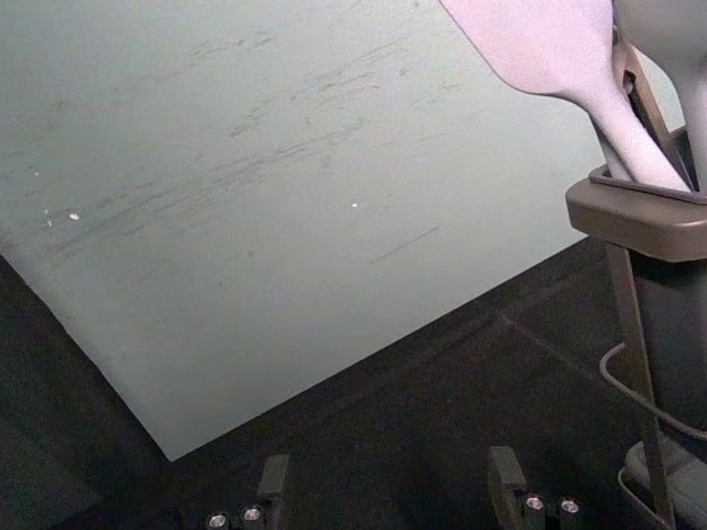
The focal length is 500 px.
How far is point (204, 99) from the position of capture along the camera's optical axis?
24.18 inches

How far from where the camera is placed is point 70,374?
599 millimetres

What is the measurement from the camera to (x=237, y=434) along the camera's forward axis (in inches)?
16.08

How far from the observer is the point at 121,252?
0.636 metres

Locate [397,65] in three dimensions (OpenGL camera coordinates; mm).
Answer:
(59, 268, -670)

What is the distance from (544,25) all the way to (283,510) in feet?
0.555

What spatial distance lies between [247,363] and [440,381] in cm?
42.5

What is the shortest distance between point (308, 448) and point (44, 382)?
0.388m

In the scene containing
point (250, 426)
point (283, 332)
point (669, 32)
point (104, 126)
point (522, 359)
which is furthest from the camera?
point (283, 332)

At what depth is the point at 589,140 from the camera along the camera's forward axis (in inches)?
31.25

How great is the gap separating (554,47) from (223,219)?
22.24 inches

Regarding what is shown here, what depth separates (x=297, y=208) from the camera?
0.686 metres

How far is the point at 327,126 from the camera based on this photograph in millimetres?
667

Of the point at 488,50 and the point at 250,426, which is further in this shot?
the point at 250,426

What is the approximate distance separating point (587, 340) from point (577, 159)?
1.764 ft

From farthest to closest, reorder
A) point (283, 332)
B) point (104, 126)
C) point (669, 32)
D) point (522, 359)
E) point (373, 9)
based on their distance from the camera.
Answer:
point (283, 332), point (373, 9), point (104, 126), point (522, 359), point (669, 32)

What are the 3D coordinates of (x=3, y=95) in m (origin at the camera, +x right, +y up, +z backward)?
(-0.381, 0.184, -0.555)

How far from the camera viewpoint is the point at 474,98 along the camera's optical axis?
2.346 ft

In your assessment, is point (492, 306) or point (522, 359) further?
point (492, 306)

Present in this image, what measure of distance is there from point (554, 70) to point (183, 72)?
548 millimetres

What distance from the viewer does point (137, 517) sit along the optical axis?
1.212ft

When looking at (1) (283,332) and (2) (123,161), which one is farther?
(1) (283,332)

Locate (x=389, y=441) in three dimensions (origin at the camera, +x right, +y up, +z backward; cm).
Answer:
(2.5, -12.1, -33.9)
